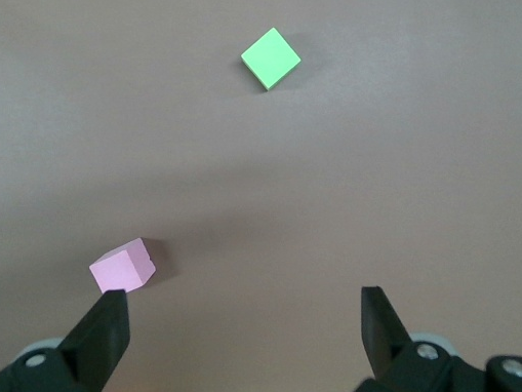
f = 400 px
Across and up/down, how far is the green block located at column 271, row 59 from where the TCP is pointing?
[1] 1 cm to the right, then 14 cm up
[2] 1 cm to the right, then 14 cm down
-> 1
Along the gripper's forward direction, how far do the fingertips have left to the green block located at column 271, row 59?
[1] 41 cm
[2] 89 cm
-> 1
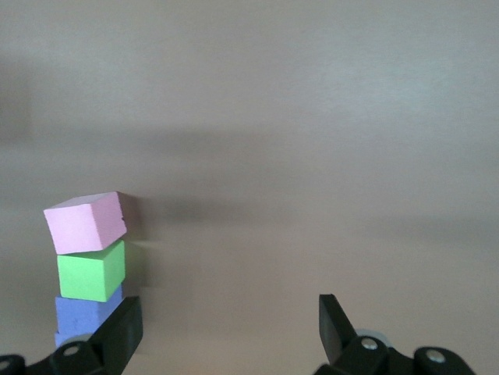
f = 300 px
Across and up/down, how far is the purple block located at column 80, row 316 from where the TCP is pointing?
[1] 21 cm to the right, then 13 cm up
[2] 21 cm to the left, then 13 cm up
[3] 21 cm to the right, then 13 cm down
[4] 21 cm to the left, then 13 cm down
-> 4
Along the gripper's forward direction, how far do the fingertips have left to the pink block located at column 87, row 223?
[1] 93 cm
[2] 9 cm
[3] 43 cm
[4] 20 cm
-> 4
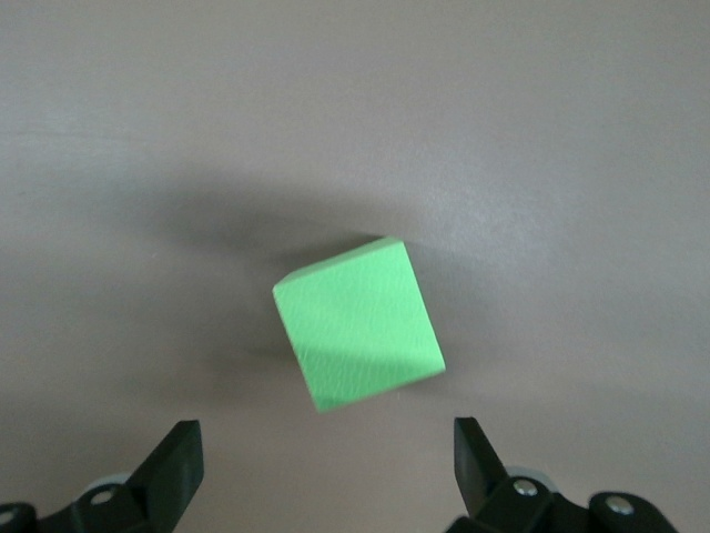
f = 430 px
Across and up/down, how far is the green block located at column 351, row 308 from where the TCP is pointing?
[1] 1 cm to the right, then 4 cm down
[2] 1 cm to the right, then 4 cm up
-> 2
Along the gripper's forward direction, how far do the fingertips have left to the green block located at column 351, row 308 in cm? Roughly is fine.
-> 3 cm
